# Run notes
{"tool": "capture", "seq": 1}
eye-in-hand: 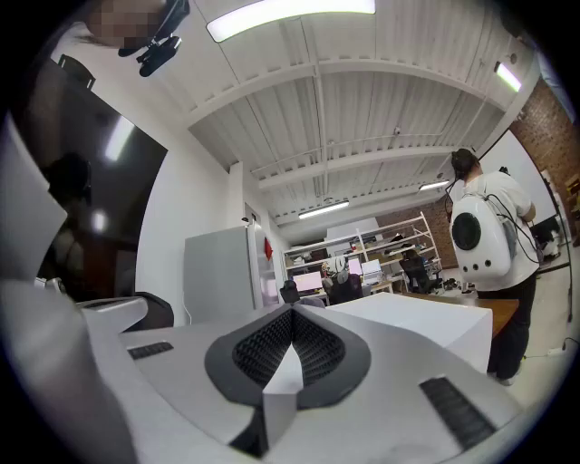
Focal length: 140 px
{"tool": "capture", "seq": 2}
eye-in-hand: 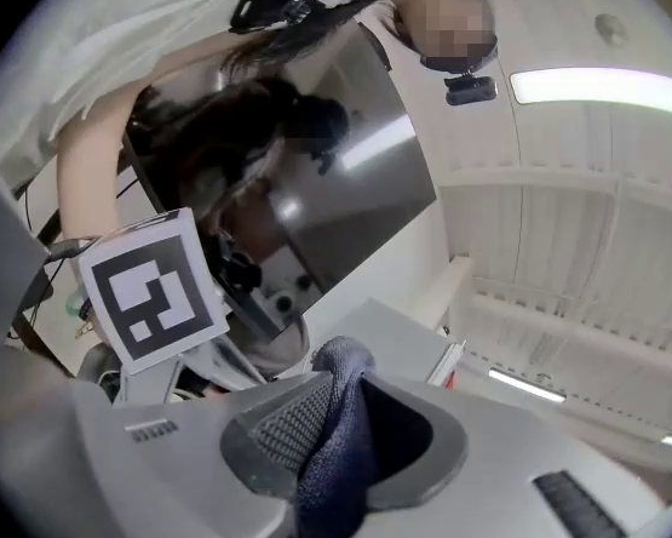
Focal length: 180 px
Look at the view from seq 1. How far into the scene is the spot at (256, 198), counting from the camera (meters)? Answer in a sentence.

The spot at (256, 198) has a depth from the camera of 2.09 m.

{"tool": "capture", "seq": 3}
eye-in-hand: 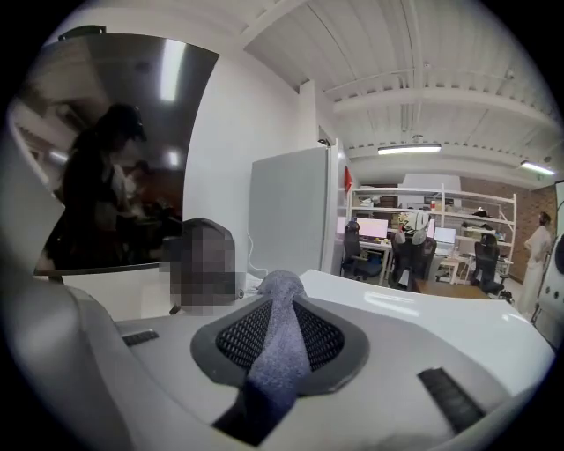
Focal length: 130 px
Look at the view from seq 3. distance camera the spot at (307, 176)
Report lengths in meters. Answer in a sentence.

The distance between the lens and the spot at (307, 176) is 0.63 m.

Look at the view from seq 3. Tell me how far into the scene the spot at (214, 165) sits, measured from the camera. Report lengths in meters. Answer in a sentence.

The spot at (214, 165) sits 0.68 m from the camera.

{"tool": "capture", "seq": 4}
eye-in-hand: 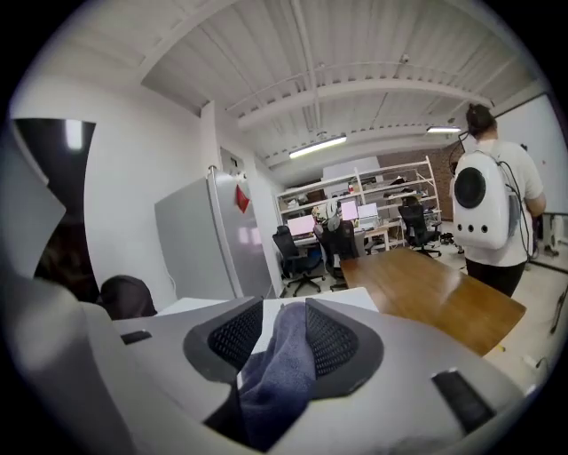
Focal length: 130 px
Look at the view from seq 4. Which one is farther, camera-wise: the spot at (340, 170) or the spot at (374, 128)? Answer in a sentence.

Of the spot at (340, 170) and the spot at (374, 128), the more remote from the camera is the spot at (340, 170).

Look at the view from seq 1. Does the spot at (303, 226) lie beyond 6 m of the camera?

No

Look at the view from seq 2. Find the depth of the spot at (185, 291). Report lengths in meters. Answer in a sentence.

The range from the camera to the spot at (185, 291) is 0.07 m.

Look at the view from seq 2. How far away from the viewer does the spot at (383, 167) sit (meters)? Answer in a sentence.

The spot at (383, 167) appears at a camera distance of 0.44 m.

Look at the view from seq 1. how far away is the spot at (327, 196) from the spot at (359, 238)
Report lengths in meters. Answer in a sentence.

A straight line from the spot at (359, 238) to the spot at (327, 196) would be 1.36 m long.

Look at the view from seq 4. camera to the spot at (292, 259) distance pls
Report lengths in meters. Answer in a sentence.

Seen from the camera, the spot at (292, 259) lies at a depth of 2.06 m.

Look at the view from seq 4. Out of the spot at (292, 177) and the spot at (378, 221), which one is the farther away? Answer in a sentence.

Of the pair the spot at (292, 177) and the spot at (378, 221), the one farther out is the spot at (292, 177).

